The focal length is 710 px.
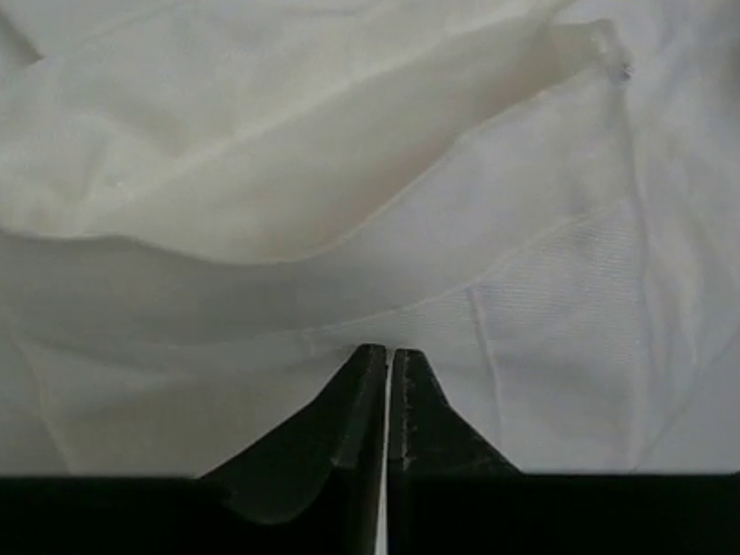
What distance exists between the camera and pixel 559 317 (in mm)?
252

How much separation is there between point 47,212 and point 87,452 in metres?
0.07

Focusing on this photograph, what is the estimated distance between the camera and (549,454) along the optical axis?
11.23 inches

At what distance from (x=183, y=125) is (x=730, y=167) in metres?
0.23

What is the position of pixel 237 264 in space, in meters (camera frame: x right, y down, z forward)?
(-0.035, -0.004, 0.193)

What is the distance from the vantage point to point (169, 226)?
184 mm

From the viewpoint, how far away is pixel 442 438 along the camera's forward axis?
0.09 meters

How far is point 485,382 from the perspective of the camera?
251 mm

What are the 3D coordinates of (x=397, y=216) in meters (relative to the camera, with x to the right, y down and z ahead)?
(0.008, -0.018, 0.210)

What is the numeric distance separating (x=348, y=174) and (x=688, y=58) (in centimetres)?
14.7

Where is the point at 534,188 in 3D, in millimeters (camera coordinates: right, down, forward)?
(55, -30, 233)

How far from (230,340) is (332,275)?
34mm

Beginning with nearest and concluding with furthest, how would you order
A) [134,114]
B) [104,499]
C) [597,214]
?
[104,499]
[134,114]
[597,214]

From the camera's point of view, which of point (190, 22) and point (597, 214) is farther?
point (597, 214)

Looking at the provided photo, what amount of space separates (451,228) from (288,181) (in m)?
0.05

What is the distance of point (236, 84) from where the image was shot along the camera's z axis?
0.19m

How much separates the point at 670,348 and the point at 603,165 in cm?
10.2

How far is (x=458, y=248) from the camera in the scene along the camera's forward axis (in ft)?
0.73

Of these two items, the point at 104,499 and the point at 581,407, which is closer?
the point at 104,499

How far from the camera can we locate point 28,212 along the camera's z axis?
0.564 feet

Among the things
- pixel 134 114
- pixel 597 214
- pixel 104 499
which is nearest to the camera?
pixel 104 499

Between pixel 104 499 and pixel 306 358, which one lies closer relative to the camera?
pixel 104 499

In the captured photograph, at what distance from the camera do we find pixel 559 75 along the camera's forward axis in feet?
0.75
